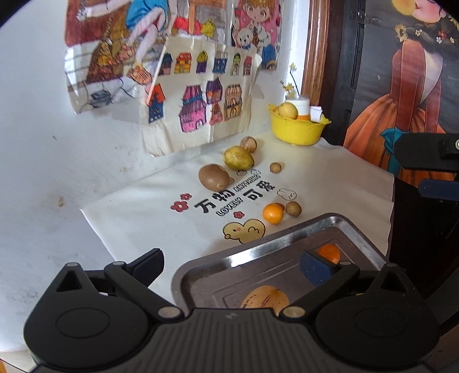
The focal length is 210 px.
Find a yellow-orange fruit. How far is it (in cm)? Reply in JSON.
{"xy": [265, 297], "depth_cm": 19.6}
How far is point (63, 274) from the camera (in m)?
0.07
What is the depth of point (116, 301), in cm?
6.0
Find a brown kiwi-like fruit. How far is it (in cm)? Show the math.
Pixel: (213, 176)
Edge pixels: (203, 166), (224, 189)
Span in pixels = √((224 − 203)² + (189 − 166)²) = 31 px
Real span ≈ 6.0 cm
Distance from the camera = focal length × real span ÷ span in pixels = 210 × 6.0 ÷ 31 = 40.6 cm
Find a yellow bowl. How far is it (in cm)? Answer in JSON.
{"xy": [297, 130], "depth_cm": 60.5}
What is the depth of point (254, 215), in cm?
37.5
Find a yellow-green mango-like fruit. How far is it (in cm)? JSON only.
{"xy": [238, 157], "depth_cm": 47.0}
